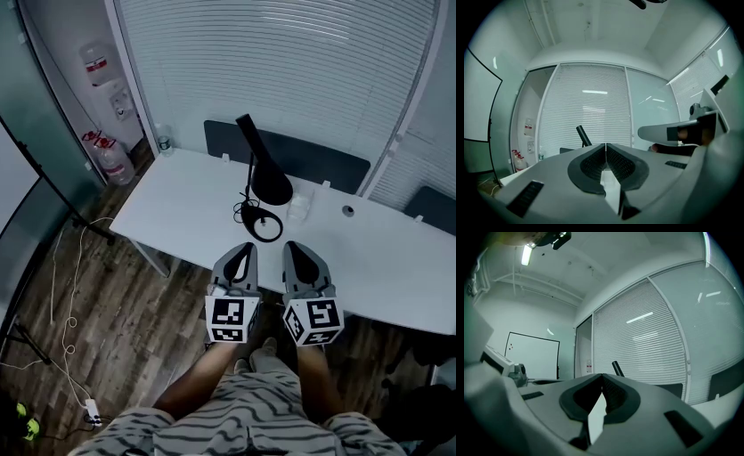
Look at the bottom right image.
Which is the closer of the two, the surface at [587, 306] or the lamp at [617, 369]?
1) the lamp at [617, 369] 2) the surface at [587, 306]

1)

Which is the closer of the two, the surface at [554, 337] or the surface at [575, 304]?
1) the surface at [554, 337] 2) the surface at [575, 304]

1)

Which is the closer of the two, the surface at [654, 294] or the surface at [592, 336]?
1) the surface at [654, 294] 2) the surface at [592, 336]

1)

